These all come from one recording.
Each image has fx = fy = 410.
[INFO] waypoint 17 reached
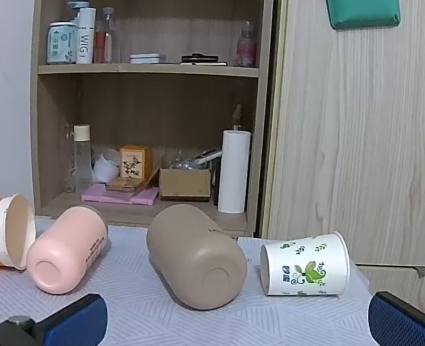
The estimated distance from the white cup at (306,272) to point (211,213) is 51.9 cm.
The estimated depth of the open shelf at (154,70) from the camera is 78.6 cm.
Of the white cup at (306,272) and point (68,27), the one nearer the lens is the white cup at (306,272).
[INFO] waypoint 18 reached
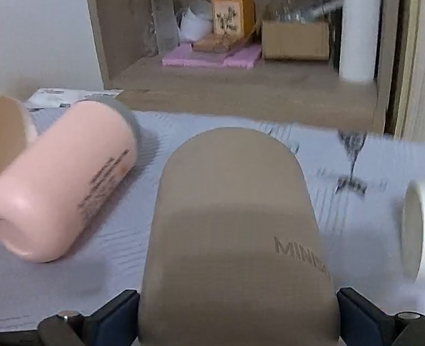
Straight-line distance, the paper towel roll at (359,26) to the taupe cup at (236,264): 58.1 cm.
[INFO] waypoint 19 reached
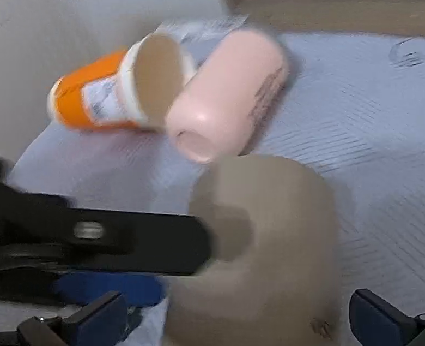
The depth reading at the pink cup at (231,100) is 27.4 cm.
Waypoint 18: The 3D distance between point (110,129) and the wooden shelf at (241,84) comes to 41.9 cm.
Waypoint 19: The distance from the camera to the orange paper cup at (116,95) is 32.1 cm.
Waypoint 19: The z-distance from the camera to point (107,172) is 35.0 cm.
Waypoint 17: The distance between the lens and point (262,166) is 82.7 cm.
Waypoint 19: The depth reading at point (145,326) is 22.8 cm.
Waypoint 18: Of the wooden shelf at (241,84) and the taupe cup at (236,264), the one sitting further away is the wooden shelf.
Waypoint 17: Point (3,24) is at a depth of 111.7 cm.
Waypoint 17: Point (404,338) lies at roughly 9.8 cm from the camera.
